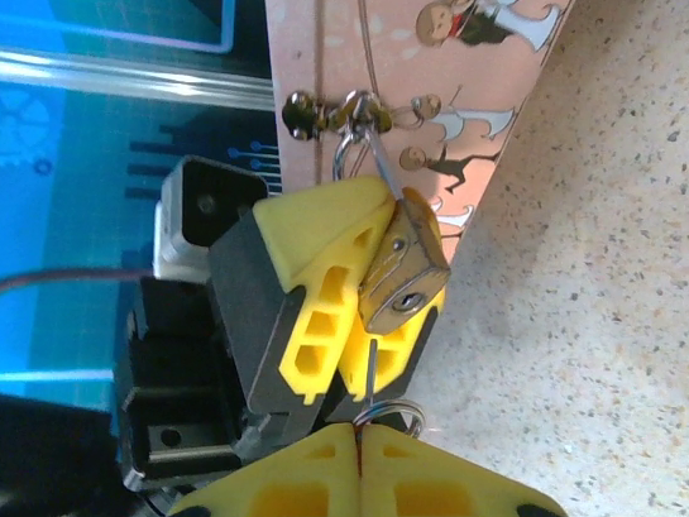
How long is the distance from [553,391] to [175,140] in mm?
798

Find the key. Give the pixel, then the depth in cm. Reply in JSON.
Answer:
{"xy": [369, 363], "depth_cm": 14.7}

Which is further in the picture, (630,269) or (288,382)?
(630,269)

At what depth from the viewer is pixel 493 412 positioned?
255mm

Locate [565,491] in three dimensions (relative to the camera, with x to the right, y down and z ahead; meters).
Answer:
(0.092, 0.096, 0.199)

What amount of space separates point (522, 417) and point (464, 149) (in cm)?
13.3

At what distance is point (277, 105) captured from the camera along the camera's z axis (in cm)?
16.6

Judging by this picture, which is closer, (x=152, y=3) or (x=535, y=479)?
(x=535, y=479)

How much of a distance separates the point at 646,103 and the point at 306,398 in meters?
0.153

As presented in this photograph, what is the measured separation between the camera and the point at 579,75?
205mm

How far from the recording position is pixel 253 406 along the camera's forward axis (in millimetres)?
134

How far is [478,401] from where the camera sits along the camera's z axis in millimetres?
272

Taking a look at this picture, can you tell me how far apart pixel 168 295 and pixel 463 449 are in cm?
19.9

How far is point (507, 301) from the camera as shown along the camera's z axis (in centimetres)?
24.9

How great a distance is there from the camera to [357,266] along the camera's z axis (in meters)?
0.135

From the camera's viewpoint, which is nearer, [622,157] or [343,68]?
[343,68]

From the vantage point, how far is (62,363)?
0.711 m

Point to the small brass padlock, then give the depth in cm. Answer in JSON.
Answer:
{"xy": [397, 272], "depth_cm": 12.9}

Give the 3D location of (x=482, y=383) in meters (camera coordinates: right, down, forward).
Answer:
(0.076, 0.069, 0.268)
